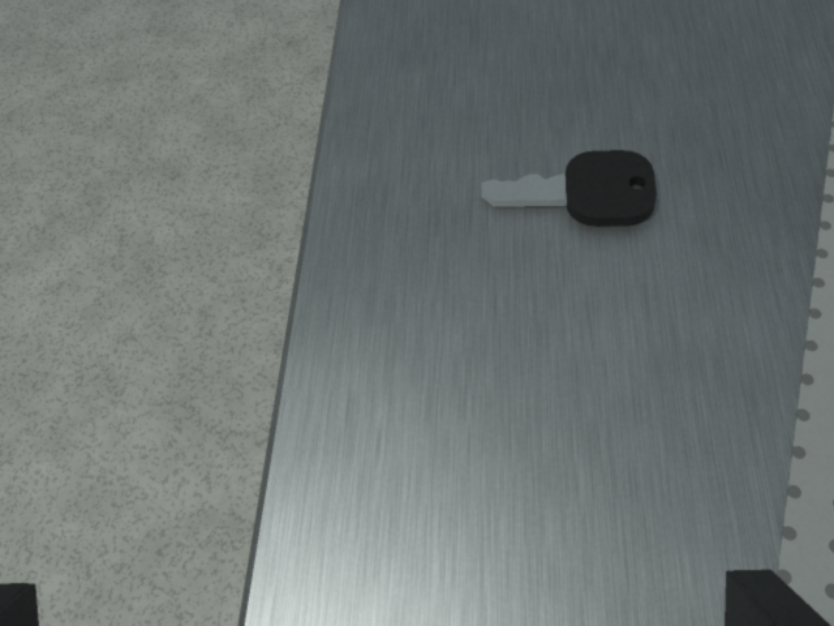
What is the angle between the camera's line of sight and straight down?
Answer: 33 deg.
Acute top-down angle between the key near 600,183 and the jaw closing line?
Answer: 4 deg.
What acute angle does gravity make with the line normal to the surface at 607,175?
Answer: 0 deg.
